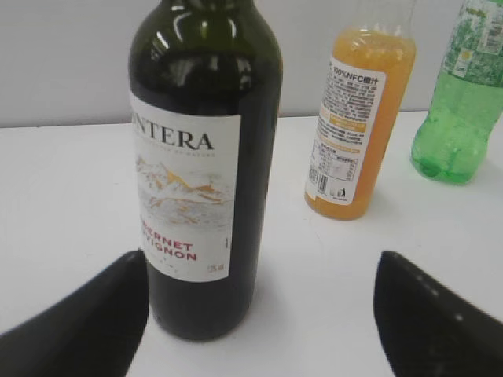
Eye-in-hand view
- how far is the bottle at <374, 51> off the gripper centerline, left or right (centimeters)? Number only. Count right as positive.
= 7.5
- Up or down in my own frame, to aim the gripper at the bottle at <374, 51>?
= up
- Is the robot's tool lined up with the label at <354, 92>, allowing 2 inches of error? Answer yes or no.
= no
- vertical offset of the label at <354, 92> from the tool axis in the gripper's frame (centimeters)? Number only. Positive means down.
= -3.4
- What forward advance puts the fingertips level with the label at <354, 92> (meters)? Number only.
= 0.171
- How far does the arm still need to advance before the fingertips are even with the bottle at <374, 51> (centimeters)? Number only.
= 16.4
